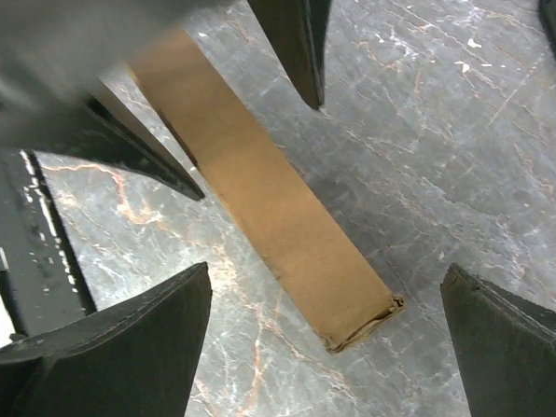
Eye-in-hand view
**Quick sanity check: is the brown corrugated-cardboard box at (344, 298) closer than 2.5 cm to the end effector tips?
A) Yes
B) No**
A)

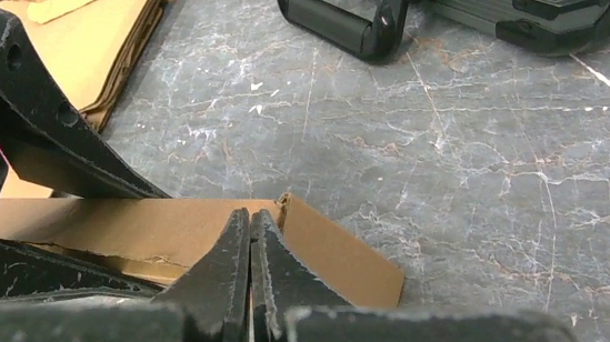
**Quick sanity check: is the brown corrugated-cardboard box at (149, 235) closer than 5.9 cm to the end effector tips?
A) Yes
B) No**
A)

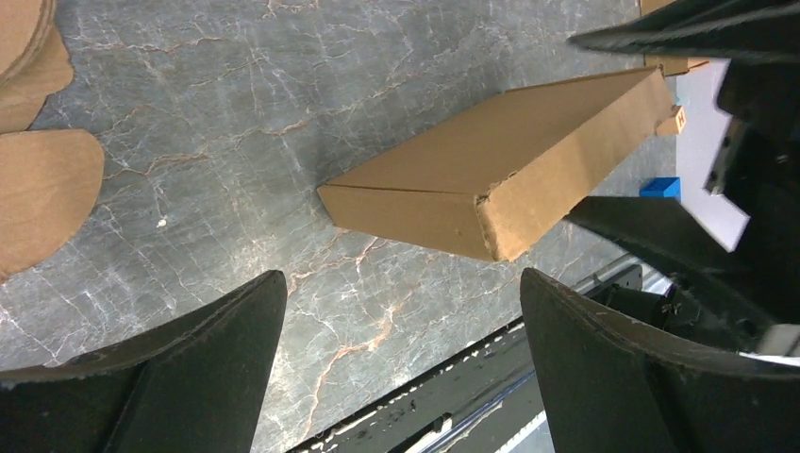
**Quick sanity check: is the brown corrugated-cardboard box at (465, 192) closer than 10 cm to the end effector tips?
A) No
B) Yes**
B)

